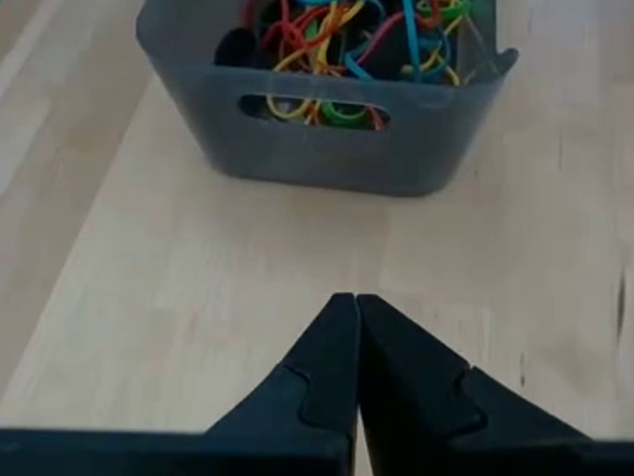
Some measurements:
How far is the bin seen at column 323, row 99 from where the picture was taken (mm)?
Roughly 192 millimetres
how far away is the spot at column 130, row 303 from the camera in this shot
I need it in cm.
Roughly 23.4 centimetres
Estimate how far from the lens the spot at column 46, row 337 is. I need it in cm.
Roughly 22.8 centimetres
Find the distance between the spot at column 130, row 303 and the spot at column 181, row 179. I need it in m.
Roughly 0.066 metres
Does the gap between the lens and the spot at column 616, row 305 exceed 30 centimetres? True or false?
False
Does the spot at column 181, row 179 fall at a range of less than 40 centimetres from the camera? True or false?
True
